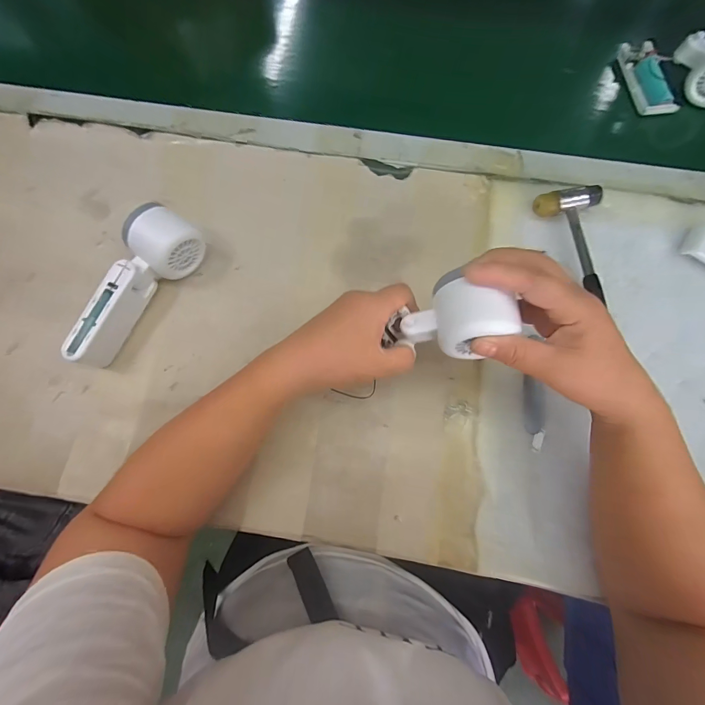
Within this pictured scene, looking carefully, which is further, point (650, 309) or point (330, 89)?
point (330, 89)

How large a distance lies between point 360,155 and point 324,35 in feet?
2.43

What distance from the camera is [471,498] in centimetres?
32.1

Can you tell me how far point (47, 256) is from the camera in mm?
384

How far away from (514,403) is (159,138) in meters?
0.49

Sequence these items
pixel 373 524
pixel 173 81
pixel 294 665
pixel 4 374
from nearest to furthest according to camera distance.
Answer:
pixel 294 665 → pixel 373 524 → pixel 4 374 → pixel 173 81

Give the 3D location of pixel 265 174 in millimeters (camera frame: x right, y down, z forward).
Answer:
(-100, -203, 405)

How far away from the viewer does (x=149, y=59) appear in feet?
2.62

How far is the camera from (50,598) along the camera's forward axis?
0.20m

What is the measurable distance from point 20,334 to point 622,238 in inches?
25.14

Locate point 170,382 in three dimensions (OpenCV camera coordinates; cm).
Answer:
(-18.0, 2.9, 35.0)

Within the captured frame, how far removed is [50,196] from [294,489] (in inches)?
16.41

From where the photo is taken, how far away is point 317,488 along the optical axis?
32.6 cm

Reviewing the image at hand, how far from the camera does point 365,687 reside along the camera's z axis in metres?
0.21

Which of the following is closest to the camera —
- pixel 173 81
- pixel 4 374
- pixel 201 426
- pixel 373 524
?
pixel 201 426

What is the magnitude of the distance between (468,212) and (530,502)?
0.983ft

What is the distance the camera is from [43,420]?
34.7 cm

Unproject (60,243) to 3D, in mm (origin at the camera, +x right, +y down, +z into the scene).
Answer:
(-317, -119, 385)

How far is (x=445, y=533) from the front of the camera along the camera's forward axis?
318mm

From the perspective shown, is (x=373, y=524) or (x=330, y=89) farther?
(x=330, y=89)

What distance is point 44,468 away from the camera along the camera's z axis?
336 millimetres

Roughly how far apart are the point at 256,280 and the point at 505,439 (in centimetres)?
29.8

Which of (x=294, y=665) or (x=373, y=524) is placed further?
(x=373, y=524)
